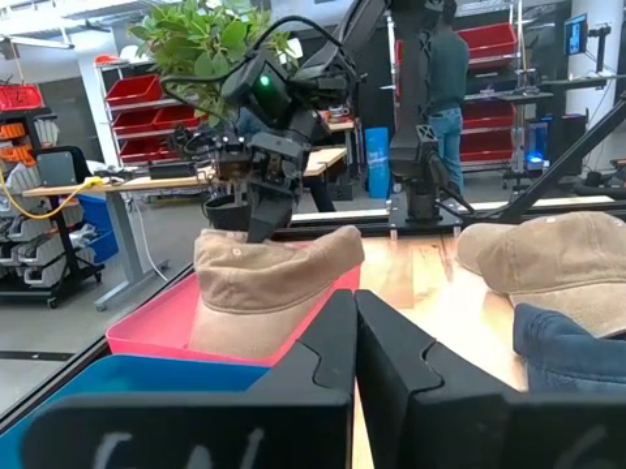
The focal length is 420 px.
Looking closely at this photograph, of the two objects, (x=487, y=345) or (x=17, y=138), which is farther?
(x=17, y=138)

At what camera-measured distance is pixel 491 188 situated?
3.416m

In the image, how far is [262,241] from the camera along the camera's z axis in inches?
19.23

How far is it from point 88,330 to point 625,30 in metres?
4.566

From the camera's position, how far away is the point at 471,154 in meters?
3.681

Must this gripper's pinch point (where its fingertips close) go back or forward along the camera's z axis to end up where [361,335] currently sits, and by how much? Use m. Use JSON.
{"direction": "back", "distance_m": 0.024}

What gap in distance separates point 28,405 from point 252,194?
0.999 ft

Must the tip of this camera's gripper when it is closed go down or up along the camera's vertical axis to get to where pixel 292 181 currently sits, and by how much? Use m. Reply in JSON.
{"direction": "up", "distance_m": 0.082}

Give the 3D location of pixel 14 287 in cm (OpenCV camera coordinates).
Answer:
(-203.7, 36.1, 287.1)

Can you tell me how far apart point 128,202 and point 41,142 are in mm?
626

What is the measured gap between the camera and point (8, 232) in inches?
104.76

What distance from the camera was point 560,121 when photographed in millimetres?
3487

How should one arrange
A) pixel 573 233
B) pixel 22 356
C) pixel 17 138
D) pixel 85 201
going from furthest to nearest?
pixel 85 201 > pixel 17 138 > pixel 22 356 > pixel 573 233

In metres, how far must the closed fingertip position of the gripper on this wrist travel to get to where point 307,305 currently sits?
0.319

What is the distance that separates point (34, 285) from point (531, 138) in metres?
3.972

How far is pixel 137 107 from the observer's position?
327.2cm

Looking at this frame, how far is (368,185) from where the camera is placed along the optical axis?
136.93 inches

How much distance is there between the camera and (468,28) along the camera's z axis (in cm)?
356.8

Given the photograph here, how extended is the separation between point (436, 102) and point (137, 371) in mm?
596

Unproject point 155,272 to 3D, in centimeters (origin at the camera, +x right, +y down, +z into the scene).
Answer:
(-114.6, 28.1, 308.2)

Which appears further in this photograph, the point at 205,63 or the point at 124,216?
the point at 124,216

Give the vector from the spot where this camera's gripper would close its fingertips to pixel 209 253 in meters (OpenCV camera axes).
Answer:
(-0.117, -0.001, 0.322)

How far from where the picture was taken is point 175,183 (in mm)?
2303

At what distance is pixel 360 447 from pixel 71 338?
8.281 ft

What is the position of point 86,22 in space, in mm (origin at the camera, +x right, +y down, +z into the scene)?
(-2571, -2408, 4796)

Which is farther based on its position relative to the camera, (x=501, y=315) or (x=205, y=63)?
(x=205, y=63)

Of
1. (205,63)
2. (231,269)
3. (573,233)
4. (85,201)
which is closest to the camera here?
(231,269)
